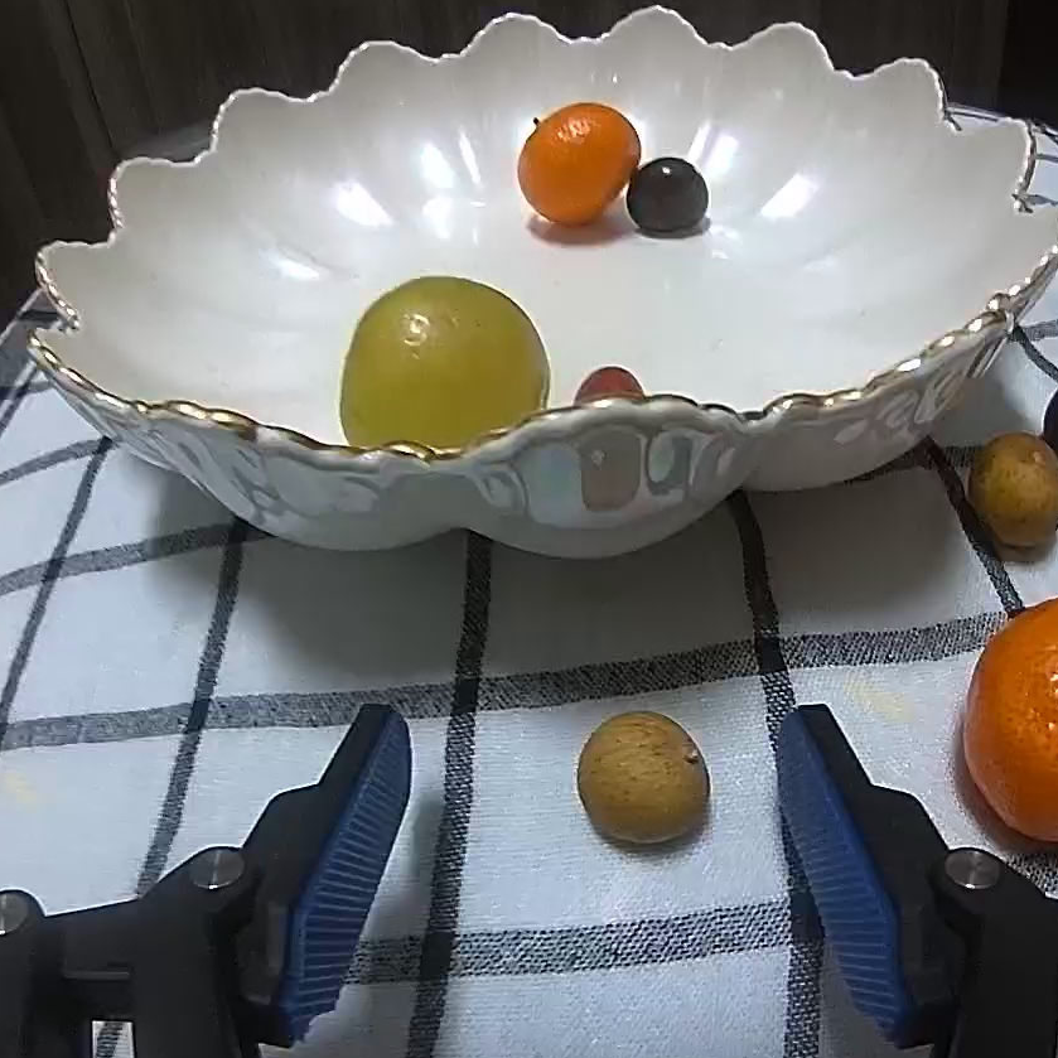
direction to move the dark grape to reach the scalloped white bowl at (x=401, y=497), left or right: left
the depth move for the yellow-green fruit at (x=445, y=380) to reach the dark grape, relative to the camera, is farther
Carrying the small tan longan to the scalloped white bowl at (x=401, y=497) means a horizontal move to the left in the frame.
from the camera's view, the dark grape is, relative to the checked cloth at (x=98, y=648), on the right.
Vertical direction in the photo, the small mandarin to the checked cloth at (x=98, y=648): down.
